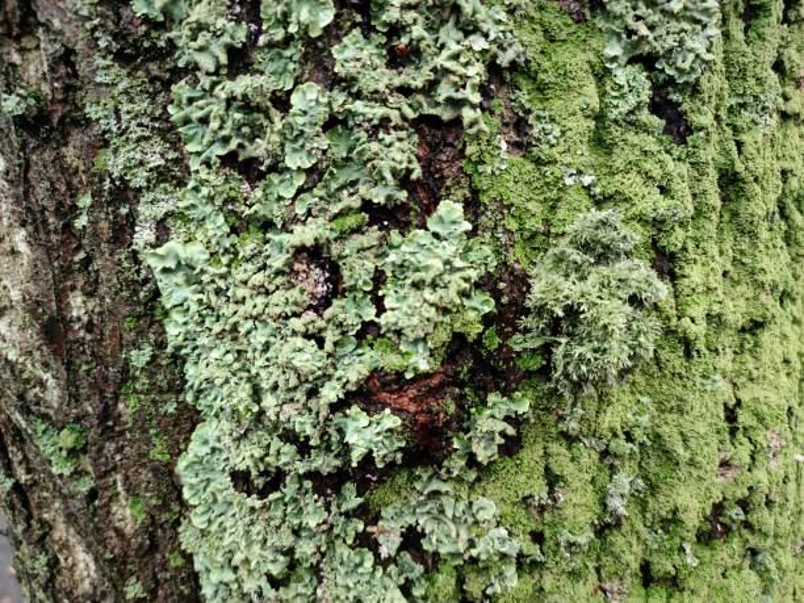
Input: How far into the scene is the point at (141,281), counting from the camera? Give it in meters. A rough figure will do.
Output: Depth: 0.23 meters.
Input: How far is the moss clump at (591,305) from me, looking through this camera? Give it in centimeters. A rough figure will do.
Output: I'd estimate 21 centimeters.
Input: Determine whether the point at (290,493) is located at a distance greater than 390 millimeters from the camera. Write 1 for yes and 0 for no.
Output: 0
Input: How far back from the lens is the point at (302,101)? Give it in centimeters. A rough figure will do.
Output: 21 centimeters from the camera.
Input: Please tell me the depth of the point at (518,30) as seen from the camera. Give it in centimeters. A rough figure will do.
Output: It's 23 centimeters away.
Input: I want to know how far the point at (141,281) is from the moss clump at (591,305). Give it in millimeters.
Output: Around 135 millimeters, point to point.
